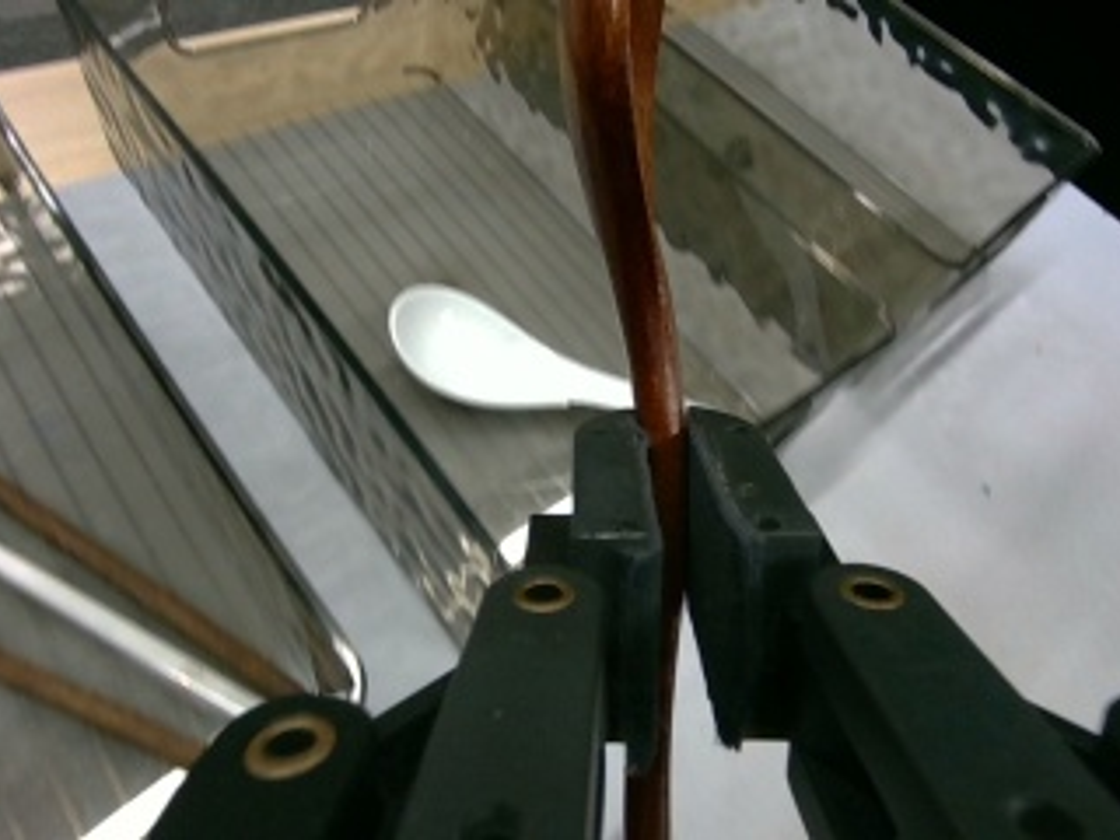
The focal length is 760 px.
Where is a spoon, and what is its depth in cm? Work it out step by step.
Location: (477, 358)
Opposite edges: (390, 308), (568, 406)
Size in the image = √((568 − 390)² + (406 − 308)²) = 203 px
Real size ≈ 6.9 cm
Distance = focal length × real size / size in the image = 760 × 6.9 / 203 = 25.8 cm
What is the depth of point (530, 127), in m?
0.34
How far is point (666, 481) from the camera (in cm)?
9.8
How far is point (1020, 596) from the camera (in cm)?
29.1
